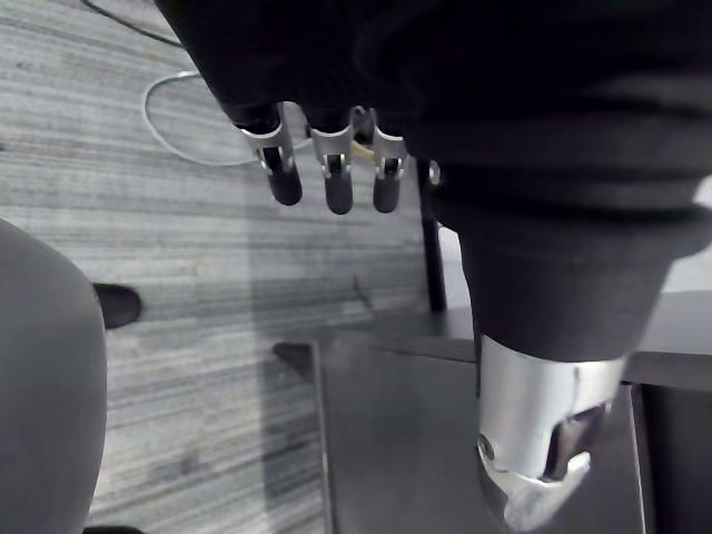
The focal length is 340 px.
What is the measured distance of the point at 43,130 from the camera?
477 mm

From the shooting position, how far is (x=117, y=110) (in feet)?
1.741

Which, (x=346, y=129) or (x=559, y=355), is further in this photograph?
(x=346, y=129)

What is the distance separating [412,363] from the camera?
0.995 feet

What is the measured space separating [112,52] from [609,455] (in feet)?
2.556

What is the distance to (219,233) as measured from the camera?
1.959ft

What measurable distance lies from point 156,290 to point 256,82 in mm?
549

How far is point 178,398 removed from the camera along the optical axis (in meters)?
0.536

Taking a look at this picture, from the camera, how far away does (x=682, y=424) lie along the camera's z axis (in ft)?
0.484

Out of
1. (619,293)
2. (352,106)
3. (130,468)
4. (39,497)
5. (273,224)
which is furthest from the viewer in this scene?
(273,224)

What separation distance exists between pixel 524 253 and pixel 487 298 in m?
0.016

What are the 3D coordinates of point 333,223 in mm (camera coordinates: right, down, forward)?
(-72, -117, 726)

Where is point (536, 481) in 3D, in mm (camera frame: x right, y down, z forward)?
(44, 52, 87)

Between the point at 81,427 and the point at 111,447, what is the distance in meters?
0.444

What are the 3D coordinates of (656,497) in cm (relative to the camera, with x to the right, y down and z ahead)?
(13.6, 10.3, 15.7)

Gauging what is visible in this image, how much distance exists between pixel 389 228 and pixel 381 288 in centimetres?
14.9

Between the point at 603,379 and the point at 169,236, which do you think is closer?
the point at 603,379

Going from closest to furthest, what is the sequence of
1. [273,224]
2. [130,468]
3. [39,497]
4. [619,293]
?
[619,293] < [39,497] < [130,468] < [273,224]

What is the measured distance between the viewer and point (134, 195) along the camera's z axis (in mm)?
532

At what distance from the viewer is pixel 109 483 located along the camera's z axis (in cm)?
47.8

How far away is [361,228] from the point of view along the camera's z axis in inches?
30.12

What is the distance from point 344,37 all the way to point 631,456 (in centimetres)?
20.8

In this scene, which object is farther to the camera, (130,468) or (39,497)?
(130,468)
